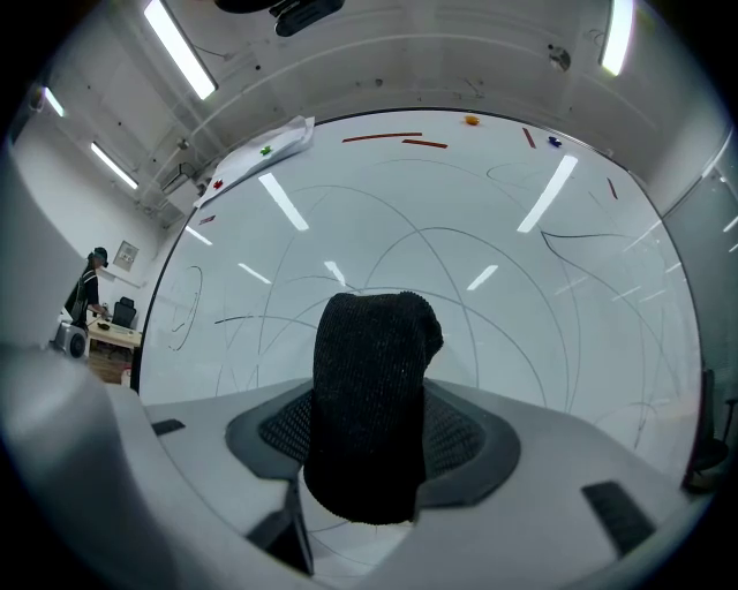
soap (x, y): can't see any soap
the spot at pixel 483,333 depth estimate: 0.106m
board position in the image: 483,206
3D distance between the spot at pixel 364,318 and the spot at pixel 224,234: 0.264m
